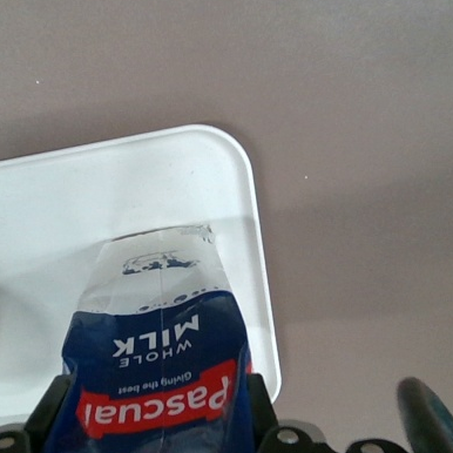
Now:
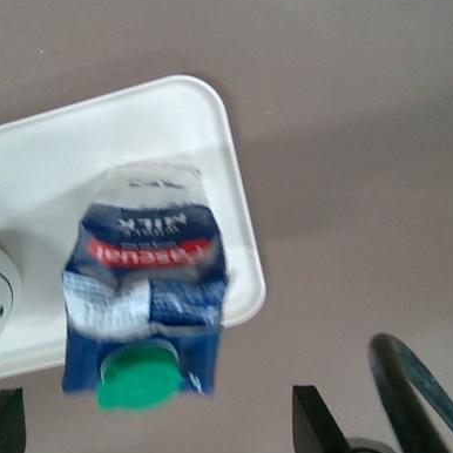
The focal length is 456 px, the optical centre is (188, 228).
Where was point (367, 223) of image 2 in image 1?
[412, 317]
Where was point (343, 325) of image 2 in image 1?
[370, 431]
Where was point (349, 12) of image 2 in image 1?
[415, 66]
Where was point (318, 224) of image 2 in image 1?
[352, 312]
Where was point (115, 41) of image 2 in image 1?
[127, 78]
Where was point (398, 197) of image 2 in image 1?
out of view
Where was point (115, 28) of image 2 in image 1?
[128, 63]
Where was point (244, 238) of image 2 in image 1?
[261, 320]
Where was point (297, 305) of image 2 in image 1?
[317, 403]
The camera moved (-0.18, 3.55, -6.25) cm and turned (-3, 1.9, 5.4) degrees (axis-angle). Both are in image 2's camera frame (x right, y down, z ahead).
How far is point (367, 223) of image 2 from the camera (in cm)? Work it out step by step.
Same point in image 1: (412, 317)
Lens distortion: small
Corrected for the turn = (412, 317) rotated by (3, -1.9, -5.4) degrees = (398, 271)
Shift in y = 271 - 223 = 48 px
Pixels from centre = 271 - 228 = 43 px
Depth = (focal length × move down - pixels from centre × move ahead) / shift = (456 × 3.55 - 43 × (-6.25)) / 48 = (1618.8 - (-268.75)) / 48 = 1887.55 / 48 = 39.3 cm
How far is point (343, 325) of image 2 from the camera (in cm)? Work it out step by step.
Same point in image 1: (370, 431)
Lens distortion: small
Corrected for the turn = (370, 431) rotated by (3, -1.9, -5.4) degrees = (366, 384)
Shift in y = 384 - 325 = 59 px
Pixels from centre = 384 - 228 = 156 px
Depth = (focal length × move down - pixels from centre × move ahead) / shift = (456 × 3.55 - 156 × (-6.25)) / 59 = (1618.8 - (-975)) / 59 = 2593.8 / 59 = 44.0 cm
